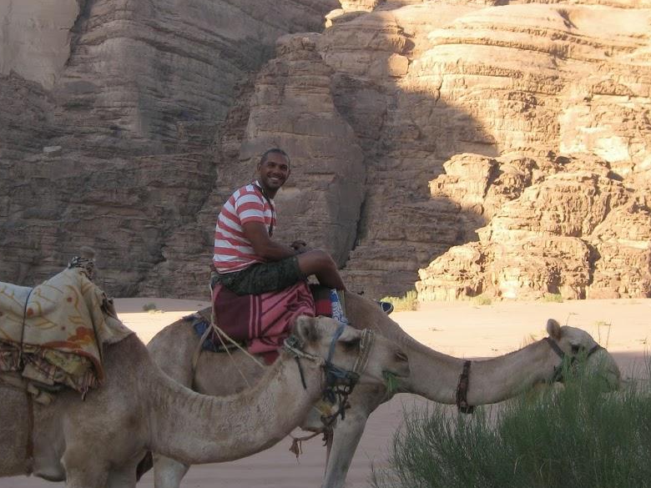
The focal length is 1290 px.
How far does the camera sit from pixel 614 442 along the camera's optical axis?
19.2ft

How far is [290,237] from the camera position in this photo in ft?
145

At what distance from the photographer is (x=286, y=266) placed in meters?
7.30

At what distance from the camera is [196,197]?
50573 millimetres

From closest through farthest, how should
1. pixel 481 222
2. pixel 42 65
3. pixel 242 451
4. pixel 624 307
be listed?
pixel 242 451
pixel 624 307
pixel 481 222
pixel 42 65

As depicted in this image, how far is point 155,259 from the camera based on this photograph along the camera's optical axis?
47910 millimetres

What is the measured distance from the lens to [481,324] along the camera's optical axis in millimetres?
27720

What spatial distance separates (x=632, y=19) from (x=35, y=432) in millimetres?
51271

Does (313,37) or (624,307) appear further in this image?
(313,37)

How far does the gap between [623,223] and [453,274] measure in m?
5.58

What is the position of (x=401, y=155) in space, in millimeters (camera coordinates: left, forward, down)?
(-2895, 49278, -3368)

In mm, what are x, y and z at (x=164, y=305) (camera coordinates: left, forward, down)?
(4972, 39941, 1909)

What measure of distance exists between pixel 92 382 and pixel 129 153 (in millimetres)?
50085

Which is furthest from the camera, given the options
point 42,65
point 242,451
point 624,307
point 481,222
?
point 42,65

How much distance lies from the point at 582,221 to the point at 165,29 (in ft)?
100

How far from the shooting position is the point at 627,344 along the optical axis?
23846 millimetres

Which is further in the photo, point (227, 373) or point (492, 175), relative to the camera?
point (492, 175)

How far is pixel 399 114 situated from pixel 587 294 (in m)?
16.8

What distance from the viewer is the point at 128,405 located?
600cm

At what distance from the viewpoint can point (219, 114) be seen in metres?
63.5

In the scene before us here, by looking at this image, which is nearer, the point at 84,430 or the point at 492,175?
the point at 84,430

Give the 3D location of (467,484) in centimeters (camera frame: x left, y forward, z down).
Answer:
(-68, 627, 115)

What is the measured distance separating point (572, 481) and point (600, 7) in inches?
2056
